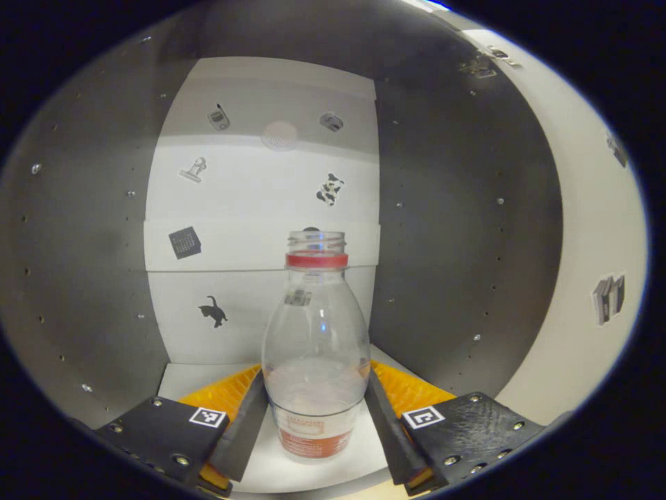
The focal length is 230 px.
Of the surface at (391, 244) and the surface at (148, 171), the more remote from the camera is the surface at (391, 244).
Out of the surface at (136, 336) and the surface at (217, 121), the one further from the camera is the surface at (217, 121).
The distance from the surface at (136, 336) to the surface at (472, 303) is sixteen inches.
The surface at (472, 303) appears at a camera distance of eight inches.
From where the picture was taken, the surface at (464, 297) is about nine inches away.
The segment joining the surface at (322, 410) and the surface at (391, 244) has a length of twelve inches.
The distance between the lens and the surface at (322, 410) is three inches.
